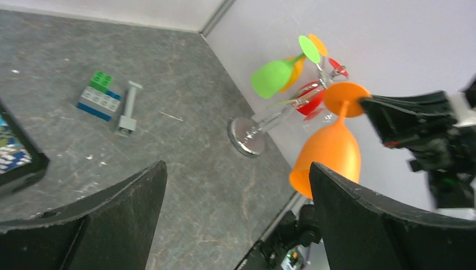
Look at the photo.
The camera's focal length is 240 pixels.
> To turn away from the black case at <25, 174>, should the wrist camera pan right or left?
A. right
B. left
A.
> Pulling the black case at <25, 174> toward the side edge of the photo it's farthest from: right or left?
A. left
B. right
B.
